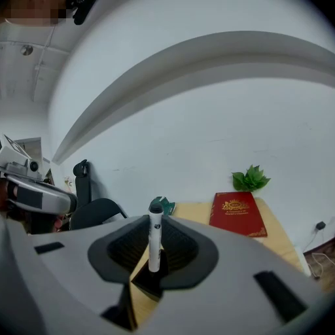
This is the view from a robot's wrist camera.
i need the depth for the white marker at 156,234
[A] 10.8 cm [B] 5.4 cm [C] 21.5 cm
[A]
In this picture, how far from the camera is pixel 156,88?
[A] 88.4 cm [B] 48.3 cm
[B]
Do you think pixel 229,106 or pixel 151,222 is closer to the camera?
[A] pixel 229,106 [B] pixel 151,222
[B]
